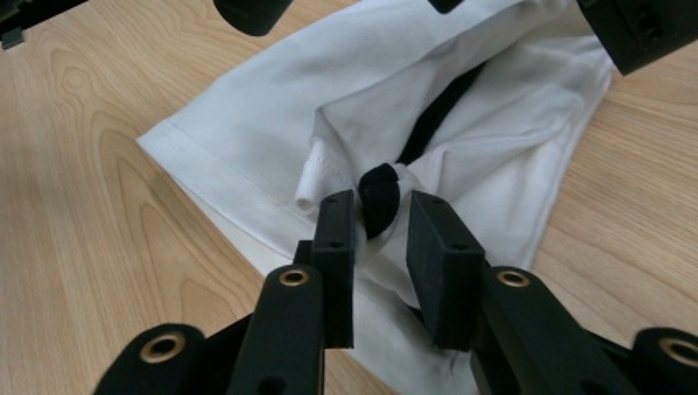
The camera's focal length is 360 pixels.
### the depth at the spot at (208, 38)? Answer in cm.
Depth: 29.1 cm.

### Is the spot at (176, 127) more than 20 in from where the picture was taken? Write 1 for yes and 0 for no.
0

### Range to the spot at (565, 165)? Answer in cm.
Looks like 15.0 cm.

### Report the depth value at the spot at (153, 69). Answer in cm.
Its depth is about 27.6 cm.

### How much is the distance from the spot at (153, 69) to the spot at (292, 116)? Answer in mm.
It's about 152 mm.

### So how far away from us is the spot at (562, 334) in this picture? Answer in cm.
Roughly 5.4 cm.

